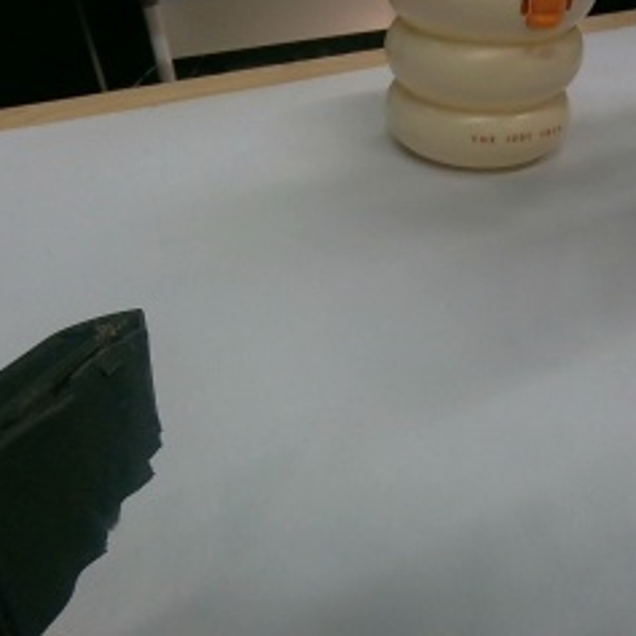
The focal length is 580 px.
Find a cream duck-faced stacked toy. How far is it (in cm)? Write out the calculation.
Position in the image: (487, 76)
Edge pixels: (393, 81), (570, 81)
Apparent size = 570 - 393 = 177 px
Actual size: about 8.9 cm
Distance = focal length * actual size / apparent size = 580 * 8.9 / 177 = 29.2 cm
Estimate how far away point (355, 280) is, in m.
0.242
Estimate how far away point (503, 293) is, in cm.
23.7
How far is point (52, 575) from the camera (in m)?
0.066
